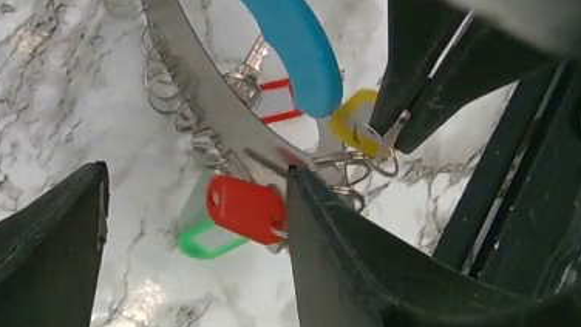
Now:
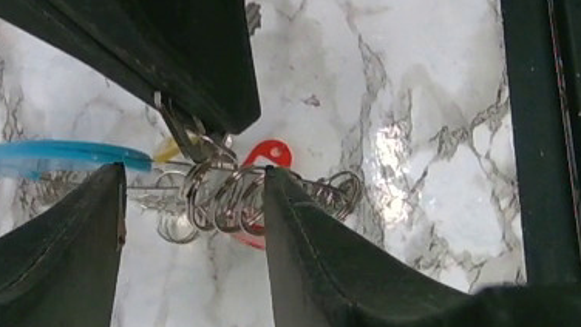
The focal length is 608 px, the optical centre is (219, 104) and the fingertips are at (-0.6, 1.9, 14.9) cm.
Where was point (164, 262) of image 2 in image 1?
[146, 134]
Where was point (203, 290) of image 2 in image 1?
[166, 175]
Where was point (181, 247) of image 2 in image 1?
[166, 122]
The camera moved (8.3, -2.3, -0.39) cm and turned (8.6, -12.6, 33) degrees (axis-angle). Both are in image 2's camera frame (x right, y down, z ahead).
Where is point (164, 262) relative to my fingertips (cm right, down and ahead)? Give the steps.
Same point in image 1: (146, 134)
Lens distortion: small
Corrected for the turn = (146, 134) rotated by (-8.6, 12.6, -33) degrees = (328, 220)
Disparity in x = 328 - 164 = 164 px
Pixels from centre = 328 - 219 = 109 px
Depth = (focal length × move right - pixels from centre × move ahead) / disparity = (608 × 8.3 - 109 × (-0.39)) / 164 = (5046.4 - (-42.51)) / 164 = 5088.91 / 164 = 31.0 cm
Right of the camera = (x - centre x) × depth / focal length = (164 - 219) × 31.0 / 608 = -2.8 cm
Down from the camera = (y - centre y) × depth / focal length = (262 - 104) × 31.0 / 608 = 8.1 cm
Offset = (right, down, depth) - fingertips = (-2.8, 8.1, 31.0) - (-0.6, 1.9, 14.9) = (-2.2, 6.2, 16.1) cm
If I closed now, would that point be between the fingertips? no
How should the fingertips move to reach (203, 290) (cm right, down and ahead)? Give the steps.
Same point in image 1: (166, 175)
Lens distortion: small
Corrected for the turn = (166, 175) rotated by (-8.6, 12.6, -33) degrees = (370, 246)
Disparity in x = 370 - 203 = 167 px
Pixels from centre = 370 - 219 = 151 px
Depth = (focal length × move right - pixels from centre × move ahead) / disparity = (608 × 8.3 - 151 × (-0.39)) / 167 = (5046.4 - (-58.89)) / 167 = 5105.29 / 167 = 30.6 cm
Right of the camera = (x - centre x) × depth / focal length = (203 - 219) × 30.6 / 608 = -0.8 cm
Down from the camera = (y - centre y) × depth / focal length = (290 - 104) × 30.6 / 608 = 9.4 cm
Offset = (right, down, depth) - fingertips = (-0.8, 9.4, 30.6) - (-0.6, 1.9, 14.9) = (-0.2, 7.5, 15.7) cm
If I closed now, would that point be between the fingertips? no
